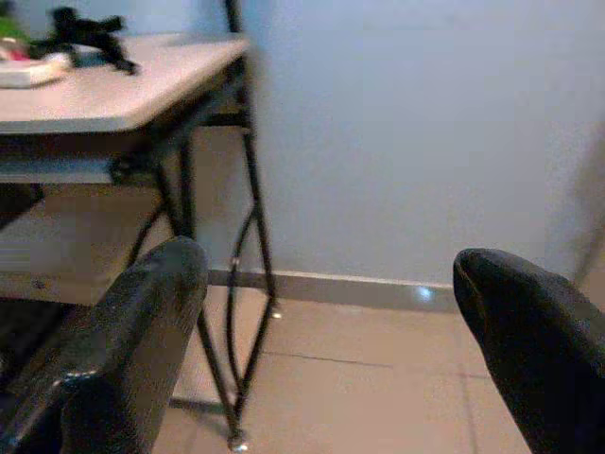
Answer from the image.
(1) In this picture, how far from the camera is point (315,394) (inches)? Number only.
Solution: 34.2
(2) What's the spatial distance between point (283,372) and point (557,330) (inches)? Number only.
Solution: 36.2
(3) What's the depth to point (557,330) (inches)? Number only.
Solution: 2.6
